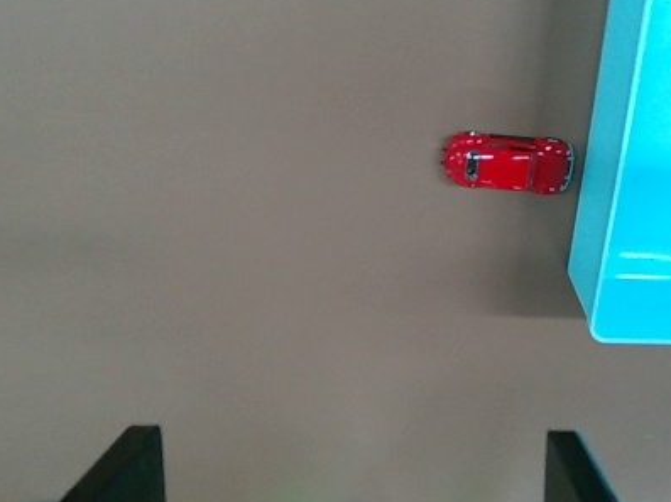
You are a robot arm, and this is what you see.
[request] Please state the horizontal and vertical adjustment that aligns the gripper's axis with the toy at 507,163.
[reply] 0.098 meters right / 0.053 meters up
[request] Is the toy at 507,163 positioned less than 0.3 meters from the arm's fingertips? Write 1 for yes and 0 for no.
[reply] 0
